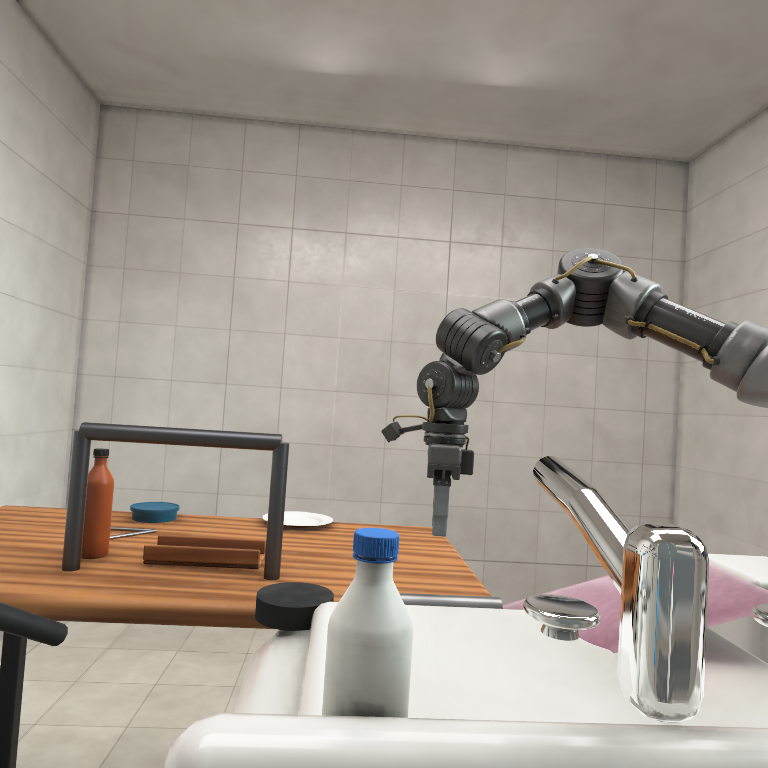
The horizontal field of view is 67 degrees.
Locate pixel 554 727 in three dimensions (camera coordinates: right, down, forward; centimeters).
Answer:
(10.5, 21.1, 35.2)

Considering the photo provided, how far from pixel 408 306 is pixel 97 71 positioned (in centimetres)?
196.1

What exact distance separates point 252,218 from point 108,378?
46.56 inches

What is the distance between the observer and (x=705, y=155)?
10.691 ft

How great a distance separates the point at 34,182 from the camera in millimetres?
2586

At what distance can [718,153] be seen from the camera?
314.2 centimetres

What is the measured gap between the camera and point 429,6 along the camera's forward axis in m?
2.243

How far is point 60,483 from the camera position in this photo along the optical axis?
9.906 ft

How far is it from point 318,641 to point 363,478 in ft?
8.634

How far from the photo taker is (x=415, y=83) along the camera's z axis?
2.778 m

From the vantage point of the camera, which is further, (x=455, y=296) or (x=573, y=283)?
(x=455, y=296)

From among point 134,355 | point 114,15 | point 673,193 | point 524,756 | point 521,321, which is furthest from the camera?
point 673,193

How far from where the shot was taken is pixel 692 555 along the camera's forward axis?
0.377 meters

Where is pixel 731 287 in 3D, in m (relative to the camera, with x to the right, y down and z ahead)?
(1.789, -0.497, 2.959)

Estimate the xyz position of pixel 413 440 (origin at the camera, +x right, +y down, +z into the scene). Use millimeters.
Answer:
(166, 318, 3239)

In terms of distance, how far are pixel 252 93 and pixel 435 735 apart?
3.212 meters

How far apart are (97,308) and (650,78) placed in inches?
117.85

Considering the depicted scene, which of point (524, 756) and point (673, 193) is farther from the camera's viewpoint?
point (673, 193)

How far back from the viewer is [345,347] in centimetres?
323.1

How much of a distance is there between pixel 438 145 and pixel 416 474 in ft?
6.200

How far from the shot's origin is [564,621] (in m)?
0.350

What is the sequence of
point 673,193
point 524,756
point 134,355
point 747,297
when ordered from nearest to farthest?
point 524,756 → point 747,297 → point 134,355 → point 673,193

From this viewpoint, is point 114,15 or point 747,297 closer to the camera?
point 114,15
